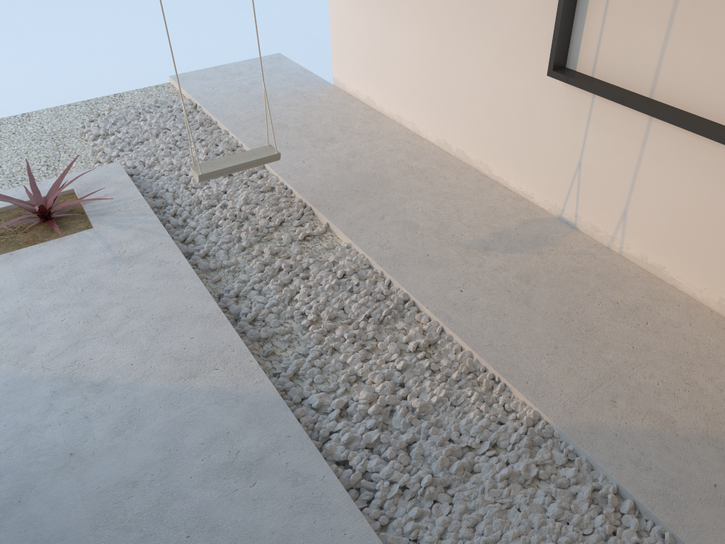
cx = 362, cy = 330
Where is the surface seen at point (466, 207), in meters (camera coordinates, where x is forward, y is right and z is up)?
(3.61, 0.60, 0.71)

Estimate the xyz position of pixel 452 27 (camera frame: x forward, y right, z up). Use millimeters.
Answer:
(3681, 527, 1785)

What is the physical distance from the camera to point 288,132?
4.50 metres

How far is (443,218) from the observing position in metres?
3.52

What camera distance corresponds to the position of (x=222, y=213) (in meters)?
3.68

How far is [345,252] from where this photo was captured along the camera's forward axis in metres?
3.35

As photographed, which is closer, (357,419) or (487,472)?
(487,472)

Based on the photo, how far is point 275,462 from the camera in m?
2.19

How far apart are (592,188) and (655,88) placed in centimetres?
61

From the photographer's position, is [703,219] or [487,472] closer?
[487,472]

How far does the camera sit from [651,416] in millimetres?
2369

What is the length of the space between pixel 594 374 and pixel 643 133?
1.15 m

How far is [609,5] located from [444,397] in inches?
72.8

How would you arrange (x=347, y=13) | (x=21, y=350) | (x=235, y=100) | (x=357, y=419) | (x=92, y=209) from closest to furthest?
(x=357, y=419) < (x=21, y=350) < (x=92, y=209) < (x=347, y=13) < (x=235, y=100)

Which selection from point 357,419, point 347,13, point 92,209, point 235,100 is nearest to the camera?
point 357,419

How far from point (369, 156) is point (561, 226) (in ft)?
4.59

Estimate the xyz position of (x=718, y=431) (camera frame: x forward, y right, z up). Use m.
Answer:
(2.30, 1.31, -0.37)

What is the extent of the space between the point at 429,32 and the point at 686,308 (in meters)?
2.29

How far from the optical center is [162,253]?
3227mm

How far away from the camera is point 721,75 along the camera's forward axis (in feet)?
7.90

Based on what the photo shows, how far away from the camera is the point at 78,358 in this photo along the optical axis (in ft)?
8.65

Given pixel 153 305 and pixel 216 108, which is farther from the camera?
pixel 216 108

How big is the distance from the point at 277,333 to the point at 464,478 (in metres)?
1.12
